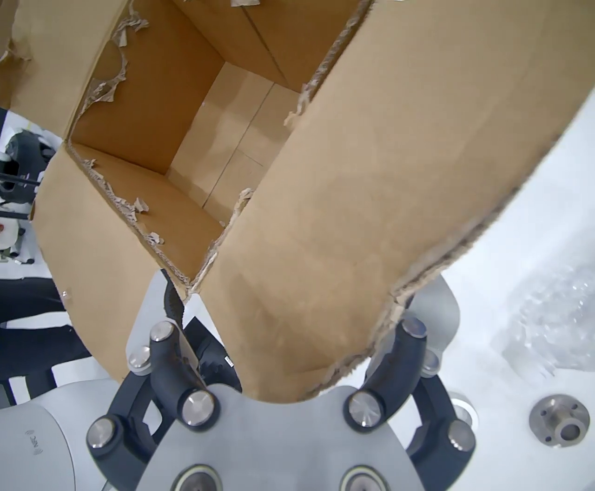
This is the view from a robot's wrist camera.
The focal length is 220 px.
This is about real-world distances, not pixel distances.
The distance separating pixel <56, 401> and pixel <494, 399> is roughly 60.0cm.
From where the picture was taken, pixel <494, 399> is about 22.2cm away.
Pixel <98, 36> sits 21.6cm from the camera.
